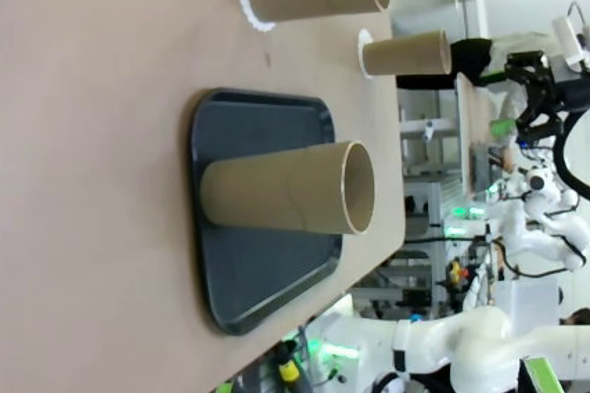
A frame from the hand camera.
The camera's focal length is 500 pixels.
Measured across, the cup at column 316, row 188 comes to 2.8 in.
